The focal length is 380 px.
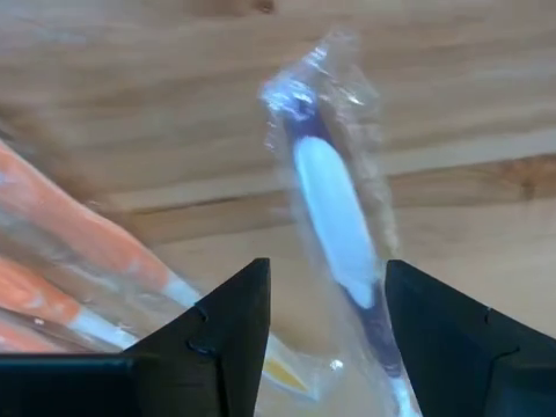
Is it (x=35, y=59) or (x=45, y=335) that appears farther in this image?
(x=45, y=335)

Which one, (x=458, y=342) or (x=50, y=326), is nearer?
(x=458, y=342)

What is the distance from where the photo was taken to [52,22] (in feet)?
0.25

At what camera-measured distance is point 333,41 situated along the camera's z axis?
0.272 feet

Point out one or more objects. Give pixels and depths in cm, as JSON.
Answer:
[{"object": "white-and-purple toothbrush", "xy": [335, 220], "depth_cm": 11.0}]

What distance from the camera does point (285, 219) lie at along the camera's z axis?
10.9 cm

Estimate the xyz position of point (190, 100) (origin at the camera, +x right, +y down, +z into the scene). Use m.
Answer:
(-0.020, -0.025, 0.088)

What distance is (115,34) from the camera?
0.259ft

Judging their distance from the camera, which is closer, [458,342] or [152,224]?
[458,342]

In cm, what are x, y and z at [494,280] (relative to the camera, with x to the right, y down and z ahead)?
(7.8, 2.6, 13.2)

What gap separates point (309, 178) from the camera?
0.332 ft

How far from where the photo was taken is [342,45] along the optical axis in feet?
0.27

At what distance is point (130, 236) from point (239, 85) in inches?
2.10

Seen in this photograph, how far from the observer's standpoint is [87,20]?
77mm

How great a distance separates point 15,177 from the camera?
94mm

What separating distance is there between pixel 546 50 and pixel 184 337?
103 mm

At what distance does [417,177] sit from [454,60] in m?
0.03
